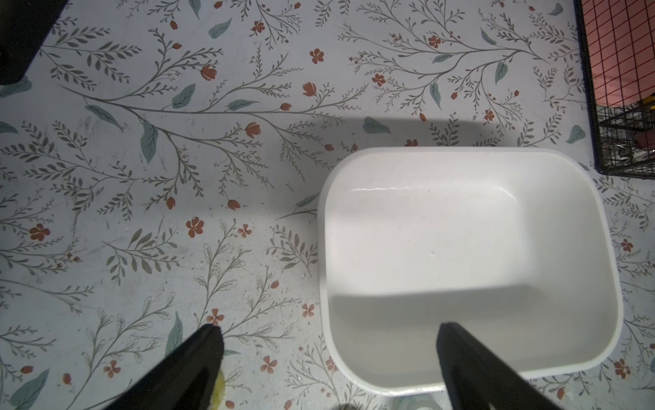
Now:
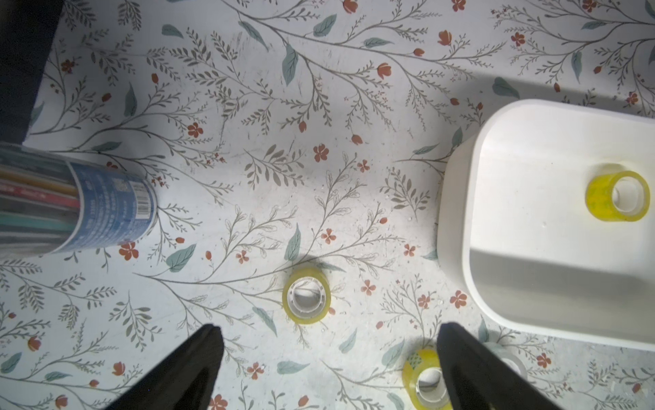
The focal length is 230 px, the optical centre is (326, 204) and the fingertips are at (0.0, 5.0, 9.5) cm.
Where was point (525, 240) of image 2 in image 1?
[417, 272]
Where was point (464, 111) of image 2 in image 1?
[340, 154]
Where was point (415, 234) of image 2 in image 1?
[312, 291]
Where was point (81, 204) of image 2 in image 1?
out of view
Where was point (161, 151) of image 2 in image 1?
out of view
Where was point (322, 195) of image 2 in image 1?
[202, 273]
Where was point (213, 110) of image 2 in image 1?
[62, 206]
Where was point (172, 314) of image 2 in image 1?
out of view
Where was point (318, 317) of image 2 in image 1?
out of view
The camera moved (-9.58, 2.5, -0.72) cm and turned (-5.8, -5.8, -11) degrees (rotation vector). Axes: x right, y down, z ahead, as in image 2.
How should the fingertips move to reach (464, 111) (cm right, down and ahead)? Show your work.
Match in image 1: (340, 154)
Lens distortion: small
Without the rotation = (340, 154) rotated by (5.8, 5.8, 11) degrees = (376, 134)
Parallax in x = 376 − 464 = -88 px
Pixels from centre = 376 − 326 = 50 px
Depth = (focal length × move right − pixels from centre × move ahead) ÷ parallax = (230 × (-9.58) − 50 × (-0.72)) ÷ (-88) = (-2203.4 − (-36)) ÷ (-88) = -2167.4 ÷ (-88) = 24.6 cm
Right of the camera ≈ 14.8 cm
Down from the camera ≈ -9.3 cm
From the fingertips = (right, down, depth) − fingertips = (14.8, -9.3, 24.6) − (0.0, 5.0, 9.5) = (14.8, -14.3, 15.1) cm
Between the fingers? no
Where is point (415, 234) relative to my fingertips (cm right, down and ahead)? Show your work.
Match in image 1: (312, 291)
Lens distortion: small
Without the rotation = (312, 291) rotated by (5.8, 5.8, 11) degrees = (322, 263)
Parallax in x = 322 − 415 = -93 px
Pixels from centre = 322 − 326 = -4 px
Depth = (focal length × move right − pixels from centre × move ahead) ÷ parallax = (230 × (-9.58) − (-4) × (-0.72)) ÷ (-93) = (-2203.4 − 2.88) ÷ (-93) = -2206.28 ÷ (-93) = 23.7 cm
Right of the camera ≈ 9.1 cm
Down from the camera ≈ 2.9 cm
From the fingertips = (right, down, depth) − fingertips = (9.1, 2.9, 23.7) − (0.0, 5.0, 9.5) = (9.1, -2.1, 14.2) cm
Between the fingers? no
